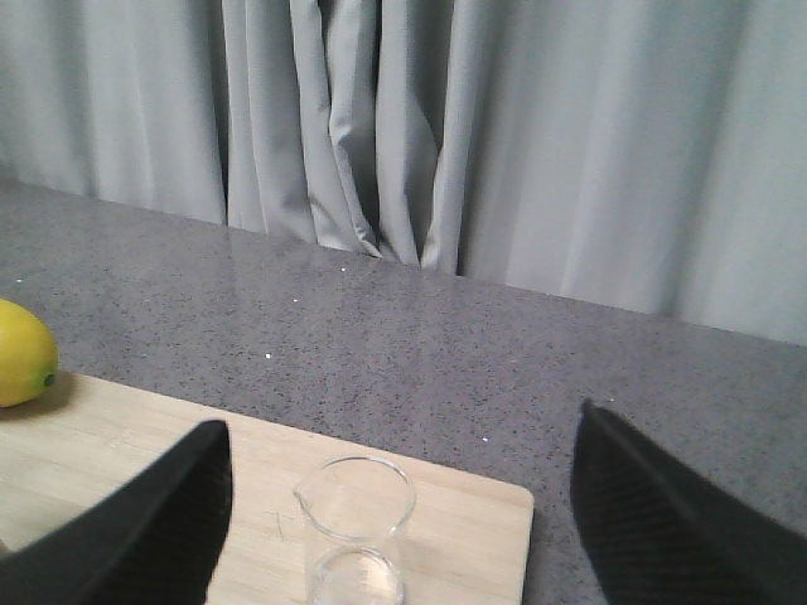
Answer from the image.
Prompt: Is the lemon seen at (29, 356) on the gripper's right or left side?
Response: left

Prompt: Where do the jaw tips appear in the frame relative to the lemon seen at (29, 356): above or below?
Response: below

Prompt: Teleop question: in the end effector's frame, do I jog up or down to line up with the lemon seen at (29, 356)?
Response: down

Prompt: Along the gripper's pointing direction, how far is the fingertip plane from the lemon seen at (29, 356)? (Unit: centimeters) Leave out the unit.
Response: 23.5

